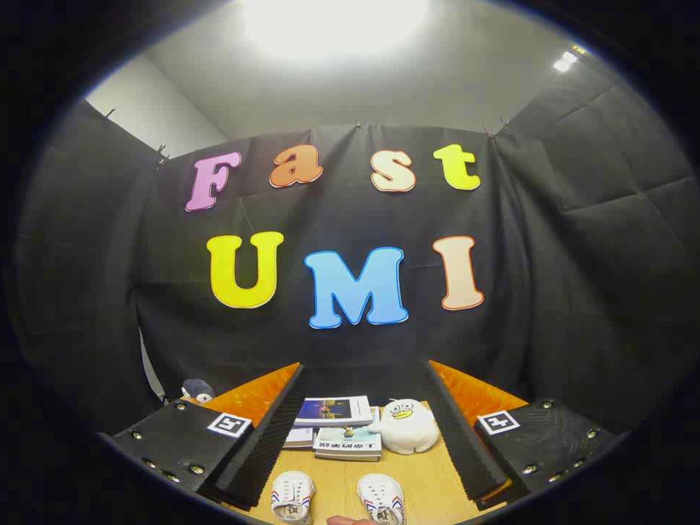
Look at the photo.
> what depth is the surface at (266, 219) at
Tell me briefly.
Close to 0.890 meters.
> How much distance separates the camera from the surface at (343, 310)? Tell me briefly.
Around 0.823 meters.
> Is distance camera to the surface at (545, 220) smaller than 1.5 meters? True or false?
True
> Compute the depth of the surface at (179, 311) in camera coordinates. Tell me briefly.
Estimated at 0.827 meters.
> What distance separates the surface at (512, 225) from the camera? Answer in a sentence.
That's 0.786 meters.
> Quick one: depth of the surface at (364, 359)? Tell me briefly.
0.793 meters from the camera.
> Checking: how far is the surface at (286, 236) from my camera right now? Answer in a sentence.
It's about 0.878 meters away.
